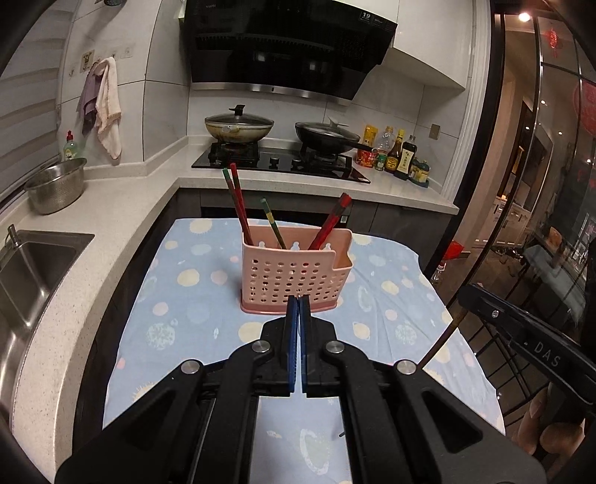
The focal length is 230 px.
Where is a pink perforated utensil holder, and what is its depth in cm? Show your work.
Position in the image: (274, 274)
Endpoints: (242, 269), (349, 272)
Size in pixels = √((349 − 242)² + (272 − 269)²) = 107 px
Real size ≈ 17.6 cm
Depth = focal length × real size / size in pixels = 230 × 17.6 / 107 = 37.8 cm
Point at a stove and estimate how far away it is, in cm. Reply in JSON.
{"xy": [247, 155], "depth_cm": 95.7}
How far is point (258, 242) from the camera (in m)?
0.375
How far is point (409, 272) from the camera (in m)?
0.571
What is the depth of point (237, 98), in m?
1.058
